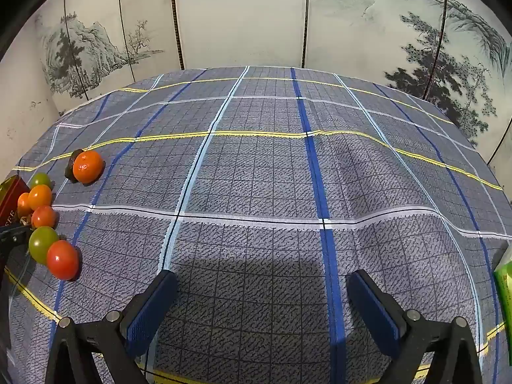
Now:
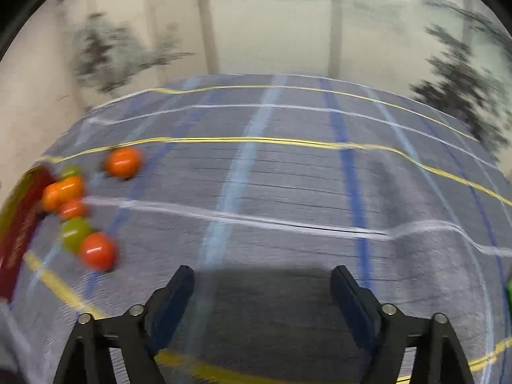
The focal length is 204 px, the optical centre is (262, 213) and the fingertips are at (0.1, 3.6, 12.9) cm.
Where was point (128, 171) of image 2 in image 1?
[92, 174]
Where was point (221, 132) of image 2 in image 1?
[184, 127]
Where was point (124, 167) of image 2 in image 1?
[87, 171]
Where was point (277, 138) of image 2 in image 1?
[240, 130]
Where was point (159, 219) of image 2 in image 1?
[120, 221]
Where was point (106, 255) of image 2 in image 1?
[72, 262]
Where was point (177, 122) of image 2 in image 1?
[142, 120]
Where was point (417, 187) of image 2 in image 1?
[389, 171]
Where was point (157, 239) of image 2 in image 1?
[119, 242]
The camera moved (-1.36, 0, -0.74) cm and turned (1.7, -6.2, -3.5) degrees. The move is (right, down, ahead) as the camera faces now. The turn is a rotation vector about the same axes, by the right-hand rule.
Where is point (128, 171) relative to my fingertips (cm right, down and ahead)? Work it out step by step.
Match in image 1: (92, 174)
Lens distortion: too large to triangulate
Depth by eye: about 18.3 cm
Right of the camera: about -14.7 cm
Down from the camera: about -4.6 cm
Offset = (right, down, depth) - fingertips = (-14.7, -4.6, 18.3) - (0.1, 3.6, 12.9) = (-14.8, -8.2, 5.4) cm
If I closed now, would that point be between the fingertips? no
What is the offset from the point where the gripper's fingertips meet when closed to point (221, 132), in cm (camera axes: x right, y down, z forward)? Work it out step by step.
Match in image 1: (184, 127)
Lens distortion: too large to triangulate
Depth by eye: about 23.0 cm
Right of the camera: about -5.0 cm
Down from the camera: about -9.9 cm
Offset = (right, down, depth) - fingertips = (-5.0, -9.9, 23.0) - (0.1, 3.6, 12.9) = (-5.1, -13.5, 10.1) cm
If I closed now, would that point be between the fingertips? no
